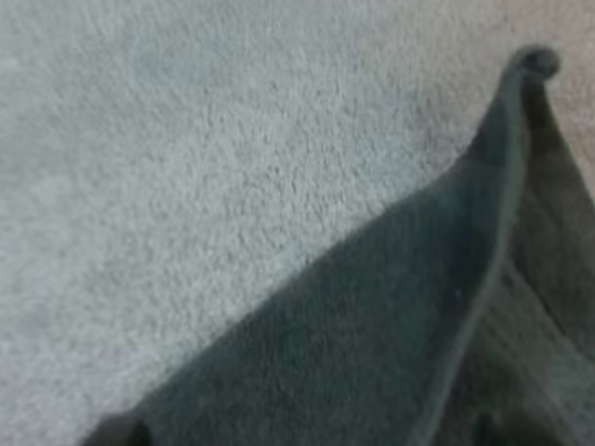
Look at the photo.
Input: Please verify whether the lens is less than 10 cm from the point at x=213, y=346. Answer yes or no.
Output: no
Input: which is deeper the point at x=469, y=107 or the point at x=105, y=227
Output: the point at x=469, y=107
Input: Distance from the point at x=33, y=113 to the point at x=48, y=191? [centimetres]
Output: about 2.8 cm
Input: The point at x=33, y=113: less than 20 cm from camera? Answer yes or no.
Output: no
